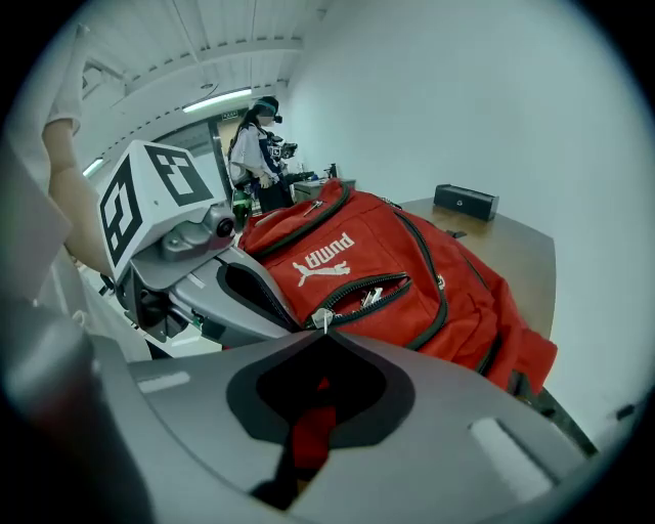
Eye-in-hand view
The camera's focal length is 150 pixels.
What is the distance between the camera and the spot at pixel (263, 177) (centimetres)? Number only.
109.5
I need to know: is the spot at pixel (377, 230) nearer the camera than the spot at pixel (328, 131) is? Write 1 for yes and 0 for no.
1
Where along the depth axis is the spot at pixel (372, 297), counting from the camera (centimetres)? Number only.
14.6
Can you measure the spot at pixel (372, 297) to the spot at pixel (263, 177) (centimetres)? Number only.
129.5
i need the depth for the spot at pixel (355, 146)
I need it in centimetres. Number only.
121.6
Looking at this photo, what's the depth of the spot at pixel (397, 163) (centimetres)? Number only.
89.6
